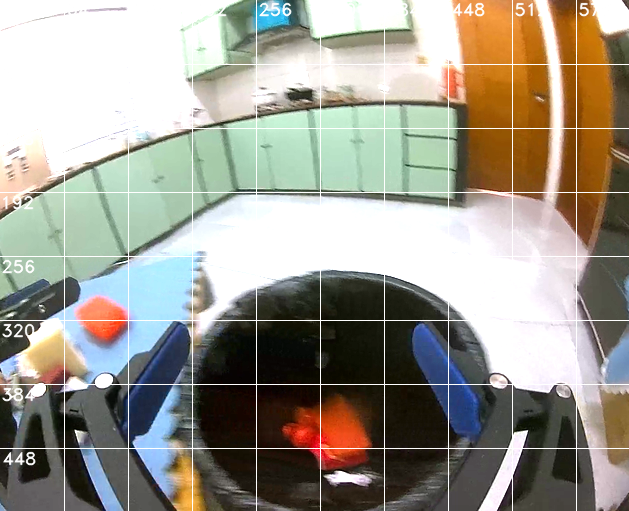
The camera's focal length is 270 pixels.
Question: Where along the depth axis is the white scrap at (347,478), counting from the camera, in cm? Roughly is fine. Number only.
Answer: 30

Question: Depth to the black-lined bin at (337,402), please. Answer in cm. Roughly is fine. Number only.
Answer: 43

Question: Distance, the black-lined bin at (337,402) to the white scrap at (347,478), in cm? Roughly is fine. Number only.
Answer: 15

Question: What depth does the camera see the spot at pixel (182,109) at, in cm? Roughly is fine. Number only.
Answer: 228

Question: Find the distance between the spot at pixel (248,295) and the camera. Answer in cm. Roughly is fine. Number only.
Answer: 35

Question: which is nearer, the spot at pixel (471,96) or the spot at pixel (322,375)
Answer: spot at pixel (322,375)

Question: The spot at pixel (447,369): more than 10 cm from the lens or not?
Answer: No

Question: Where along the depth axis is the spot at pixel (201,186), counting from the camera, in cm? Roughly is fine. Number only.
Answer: 217

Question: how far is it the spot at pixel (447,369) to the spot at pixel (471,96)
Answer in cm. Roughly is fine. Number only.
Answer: 245

